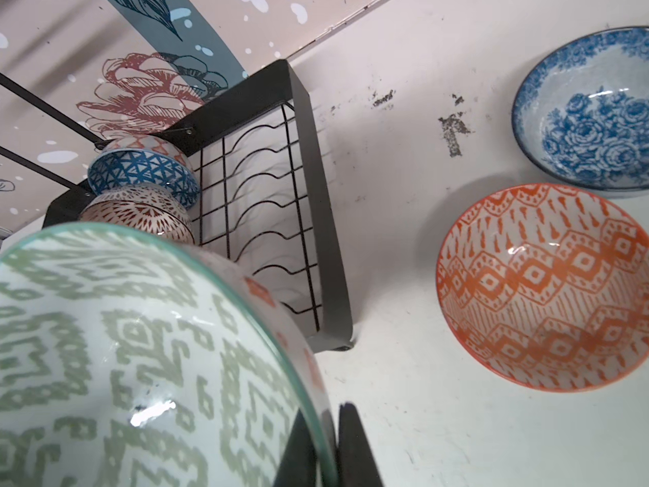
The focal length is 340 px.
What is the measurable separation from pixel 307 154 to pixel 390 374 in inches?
7.44

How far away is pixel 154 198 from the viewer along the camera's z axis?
1.136ft

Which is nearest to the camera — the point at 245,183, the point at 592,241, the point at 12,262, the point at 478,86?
the point at 12,262

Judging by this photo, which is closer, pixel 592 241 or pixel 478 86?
pixel 592 241

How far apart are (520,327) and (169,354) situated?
22.3 centimetres

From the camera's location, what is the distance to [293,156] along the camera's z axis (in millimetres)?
372

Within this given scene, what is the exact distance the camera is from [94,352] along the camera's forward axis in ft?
0.411

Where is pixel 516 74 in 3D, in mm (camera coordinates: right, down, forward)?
(179, -148, 312)

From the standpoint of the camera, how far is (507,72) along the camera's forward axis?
1.038ft

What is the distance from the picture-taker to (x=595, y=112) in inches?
10.19

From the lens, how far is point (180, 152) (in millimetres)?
395

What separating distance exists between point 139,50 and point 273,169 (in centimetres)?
28.7

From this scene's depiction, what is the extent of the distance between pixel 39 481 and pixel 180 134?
37.6cm

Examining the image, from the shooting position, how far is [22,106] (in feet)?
1.684

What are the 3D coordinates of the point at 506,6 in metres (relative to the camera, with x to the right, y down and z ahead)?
(0.188, -0.229, 0.341)

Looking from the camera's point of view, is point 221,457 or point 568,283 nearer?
point 221,457

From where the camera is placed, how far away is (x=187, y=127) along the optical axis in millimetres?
418

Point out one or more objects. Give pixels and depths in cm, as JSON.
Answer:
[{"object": "blue-white floral bowl", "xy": [631, 108], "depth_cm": 24.6}, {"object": "dark blue geometric bowl", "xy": [144, 172], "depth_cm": 37.3}, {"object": "radial-patterned bowl", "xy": [135, 212], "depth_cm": 34.1}]
